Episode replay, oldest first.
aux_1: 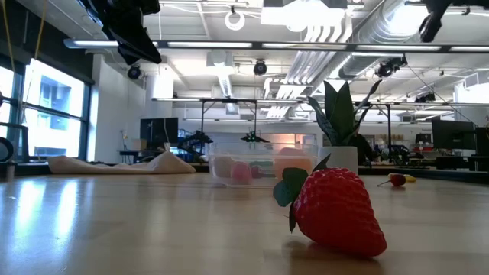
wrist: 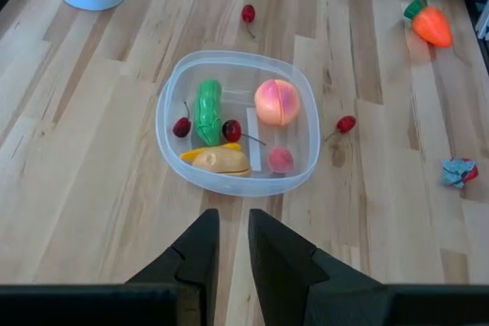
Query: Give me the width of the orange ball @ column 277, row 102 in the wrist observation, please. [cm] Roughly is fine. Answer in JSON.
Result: {"result_cm": 5}
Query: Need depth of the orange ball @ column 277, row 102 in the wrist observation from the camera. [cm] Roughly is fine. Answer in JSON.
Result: {"result_cm": 34}
